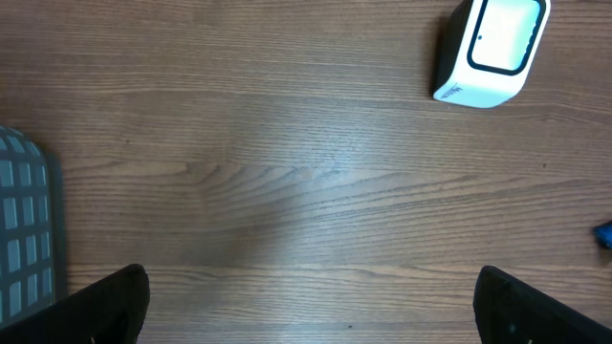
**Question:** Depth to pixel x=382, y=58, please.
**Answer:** 0.406 m

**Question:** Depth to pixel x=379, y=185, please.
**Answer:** 0.400 m

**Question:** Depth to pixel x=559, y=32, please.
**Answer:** 0.435 m

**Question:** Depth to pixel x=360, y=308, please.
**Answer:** 0.393 m

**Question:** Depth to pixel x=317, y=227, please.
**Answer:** 0.390 m

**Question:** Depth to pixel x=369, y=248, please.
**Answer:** 0.397 m

